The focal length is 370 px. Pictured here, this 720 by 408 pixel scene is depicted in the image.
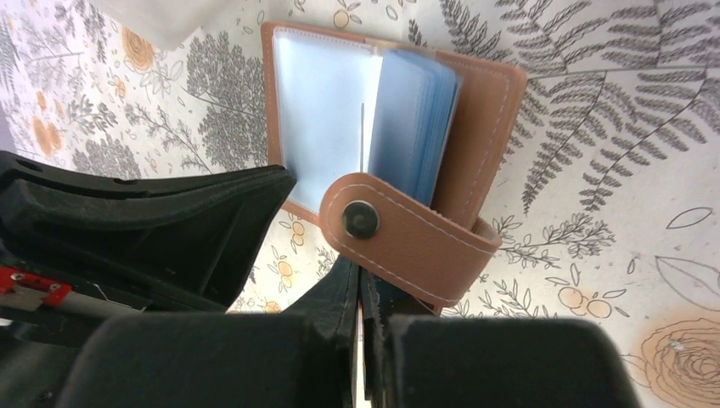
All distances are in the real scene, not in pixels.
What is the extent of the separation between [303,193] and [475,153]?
0.368 feet

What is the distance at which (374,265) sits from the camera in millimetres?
109

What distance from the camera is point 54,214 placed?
0.11m

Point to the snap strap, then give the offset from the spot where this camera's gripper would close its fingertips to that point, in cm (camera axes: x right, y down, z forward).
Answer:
(407, 234), offset (1.4, -1.1, -4.0)

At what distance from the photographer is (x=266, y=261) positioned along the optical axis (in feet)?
0.85

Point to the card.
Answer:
[362,140]

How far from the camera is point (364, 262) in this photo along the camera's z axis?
0.375 feet

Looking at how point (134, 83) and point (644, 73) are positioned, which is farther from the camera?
point (134, 83)

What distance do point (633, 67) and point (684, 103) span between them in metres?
0.02

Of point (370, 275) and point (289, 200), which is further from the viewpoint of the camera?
point (289, 200)

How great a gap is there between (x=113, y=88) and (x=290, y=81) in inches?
8.72

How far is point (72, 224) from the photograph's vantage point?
115 millimetres

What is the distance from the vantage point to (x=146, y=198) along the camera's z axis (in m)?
0.15

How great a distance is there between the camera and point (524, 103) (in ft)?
0.45

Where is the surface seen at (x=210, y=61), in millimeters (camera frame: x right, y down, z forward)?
(-96, -91, 228)

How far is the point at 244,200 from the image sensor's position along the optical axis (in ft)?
0.60

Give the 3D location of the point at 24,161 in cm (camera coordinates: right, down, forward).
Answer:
(-12.4, -1.7, 13.3)

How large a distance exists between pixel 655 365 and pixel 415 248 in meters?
0.11

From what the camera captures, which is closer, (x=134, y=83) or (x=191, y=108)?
(x=191, y=108)
